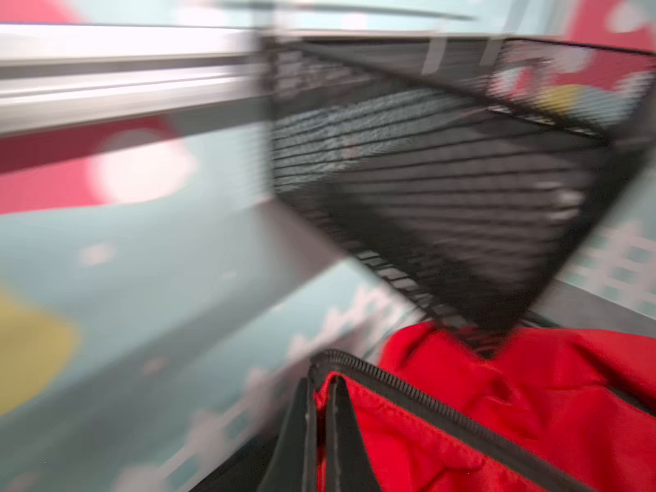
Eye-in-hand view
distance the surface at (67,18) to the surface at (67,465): 253 millimeters.
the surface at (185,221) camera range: 185 millimeters.
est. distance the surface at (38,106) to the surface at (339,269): 292 millimeters.
